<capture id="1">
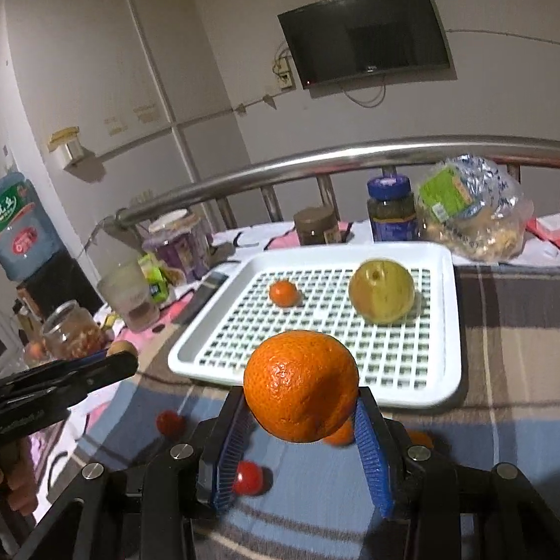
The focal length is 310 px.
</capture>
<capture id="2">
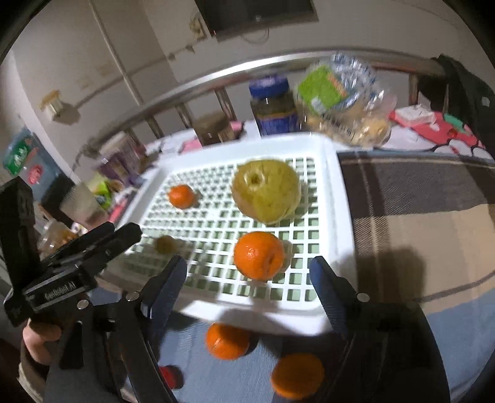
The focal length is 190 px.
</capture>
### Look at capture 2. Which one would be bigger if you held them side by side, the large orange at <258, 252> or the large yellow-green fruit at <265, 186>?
The large yellow-green fruit

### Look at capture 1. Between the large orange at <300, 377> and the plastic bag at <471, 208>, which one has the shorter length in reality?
The large orange

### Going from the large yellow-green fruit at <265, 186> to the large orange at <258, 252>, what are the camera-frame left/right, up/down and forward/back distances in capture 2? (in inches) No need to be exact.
Left: 0 in; down: 2 in; back: 1 in

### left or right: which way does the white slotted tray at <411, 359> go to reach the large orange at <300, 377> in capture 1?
Left

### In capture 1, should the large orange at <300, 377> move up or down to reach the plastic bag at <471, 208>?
Up

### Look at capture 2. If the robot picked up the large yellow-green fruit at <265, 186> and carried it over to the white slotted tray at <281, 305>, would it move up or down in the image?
Down

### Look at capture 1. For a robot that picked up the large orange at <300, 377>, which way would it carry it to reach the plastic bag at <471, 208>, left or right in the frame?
Right

